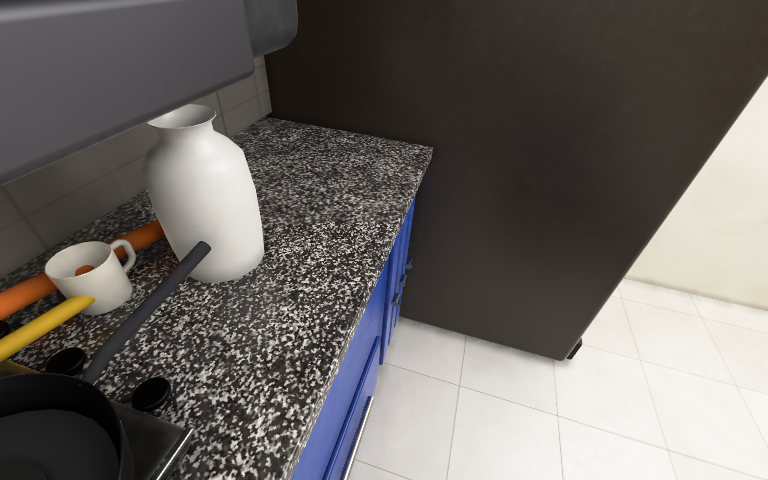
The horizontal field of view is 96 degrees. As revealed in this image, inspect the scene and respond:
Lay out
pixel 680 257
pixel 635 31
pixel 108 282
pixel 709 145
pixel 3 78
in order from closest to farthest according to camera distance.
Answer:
pixel 3 78 → pixel 108 282 → pixel 635 31 → pixel 709 145 → pixel 680 257

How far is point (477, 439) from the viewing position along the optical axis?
1326 millimetres

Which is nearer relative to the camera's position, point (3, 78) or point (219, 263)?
point (3, 78)

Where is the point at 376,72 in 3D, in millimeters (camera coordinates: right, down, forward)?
(-23, -505, 1052)

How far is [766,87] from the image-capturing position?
1.369 meters

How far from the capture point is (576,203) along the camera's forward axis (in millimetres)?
1117

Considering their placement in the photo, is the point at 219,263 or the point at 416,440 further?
the point at 416,440

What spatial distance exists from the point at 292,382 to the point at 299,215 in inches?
16.20

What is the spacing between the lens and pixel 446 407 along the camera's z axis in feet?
4.636

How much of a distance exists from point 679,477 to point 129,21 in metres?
1.903

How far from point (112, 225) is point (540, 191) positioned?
115.8 centimetres

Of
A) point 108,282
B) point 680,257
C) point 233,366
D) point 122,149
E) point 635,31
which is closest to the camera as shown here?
point 233,366

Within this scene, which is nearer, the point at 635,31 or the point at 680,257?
the point at 635,31

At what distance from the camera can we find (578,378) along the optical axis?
1.547m

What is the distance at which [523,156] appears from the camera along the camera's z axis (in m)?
1.076

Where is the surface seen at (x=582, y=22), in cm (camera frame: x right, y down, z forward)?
(47.9, -52.5, 84.2)

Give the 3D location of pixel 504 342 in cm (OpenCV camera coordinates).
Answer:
(55.7, 47.4, 161.5)

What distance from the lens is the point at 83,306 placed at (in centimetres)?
53.7

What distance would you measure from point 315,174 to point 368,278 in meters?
0.418

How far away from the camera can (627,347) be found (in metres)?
1.689

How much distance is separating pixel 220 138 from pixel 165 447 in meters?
0.426

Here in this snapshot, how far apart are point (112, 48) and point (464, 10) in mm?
909

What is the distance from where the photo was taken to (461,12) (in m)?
0.900
